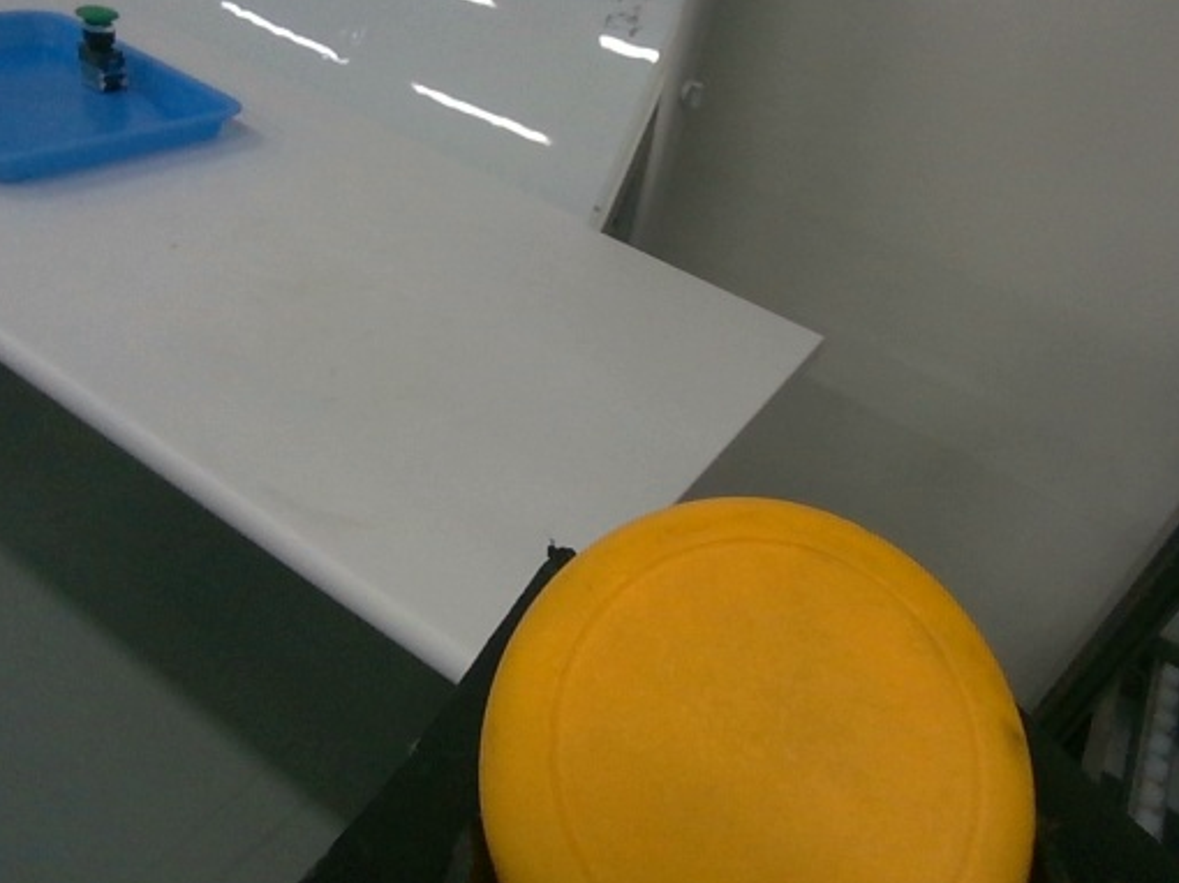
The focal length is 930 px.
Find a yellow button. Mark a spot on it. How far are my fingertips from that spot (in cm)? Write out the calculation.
Where the fingertips would meet: pixel (705, 588), depth ≈ 10.1 cm
Yellow button: pixel (750, 715), depth ≈ 6.7 cm
Forward = object depth - fingertip depth = 6.7 - 10.1 = -3.4 cm
Right of the fingertips ≈ 0.0 cm
Down from the fingertips ≈ 0.2 cm
Total distance = sqrt(forward^2 + right^2 + down^2) = sqrt((-3.4)^2 + 0.0^2 + 0.2^2) = 3.4 cm
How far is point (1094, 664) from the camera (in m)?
1.032
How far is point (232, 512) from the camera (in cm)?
53.3
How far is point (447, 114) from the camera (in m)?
1.000
